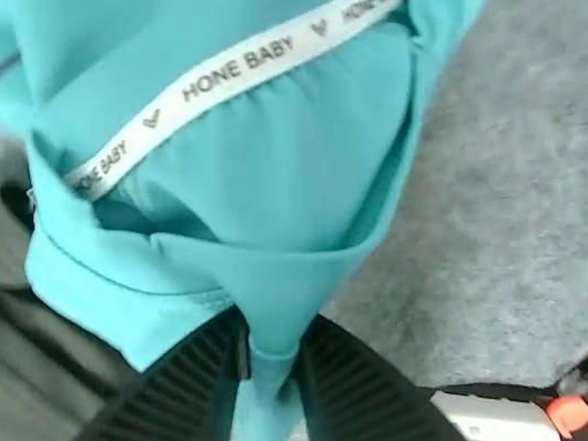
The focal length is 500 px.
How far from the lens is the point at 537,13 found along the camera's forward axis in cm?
17.7

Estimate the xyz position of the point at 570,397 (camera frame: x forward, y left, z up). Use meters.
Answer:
(0.230, -0.128, -0.082)

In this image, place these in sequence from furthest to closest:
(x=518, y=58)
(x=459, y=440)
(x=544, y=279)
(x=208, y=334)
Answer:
(x=544, y=279) → (x=518, y=58) → (x=208, y=334) → (x=459, y=440)

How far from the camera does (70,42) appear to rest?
0.472 feet

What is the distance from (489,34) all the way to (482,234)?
3.05 inches

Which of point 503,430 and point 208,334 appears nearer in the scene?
point 208,334

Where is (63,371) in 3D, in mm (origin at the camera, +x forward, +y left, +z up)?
(198, 91, -60)

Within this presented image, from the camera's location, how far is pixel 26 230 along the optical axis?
18.4 centimetres

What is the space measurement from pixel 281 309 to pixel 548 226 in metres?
0.14

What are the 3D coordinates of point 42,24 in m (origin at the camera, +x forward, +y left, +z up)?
(0.143, 0.071, 0.055)

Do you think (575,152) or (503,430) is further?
(503,430)

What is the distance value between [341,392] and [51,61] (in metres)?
0.12

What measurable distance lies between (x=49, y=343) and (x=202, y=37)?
13.9cm

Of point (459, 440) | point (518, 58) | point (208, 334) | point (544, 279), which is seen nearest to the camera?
point (459, 440)

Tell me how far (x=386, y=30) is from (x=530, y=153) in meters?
0.09

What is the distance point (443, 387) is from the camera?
0.769 feet

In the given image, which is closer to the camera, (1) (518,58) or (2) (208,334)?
(2) (208,334)

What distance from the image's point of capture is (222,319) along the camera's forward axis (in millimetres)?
121

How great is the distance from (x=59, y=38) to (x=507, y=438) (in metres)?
0.23

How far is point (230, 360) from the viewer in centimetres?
11.1

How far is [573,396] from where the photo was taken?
230 millimetres

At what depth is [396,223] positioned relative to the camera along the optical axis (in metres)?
0.21

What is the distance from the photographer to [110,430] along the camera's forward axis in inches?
3.36
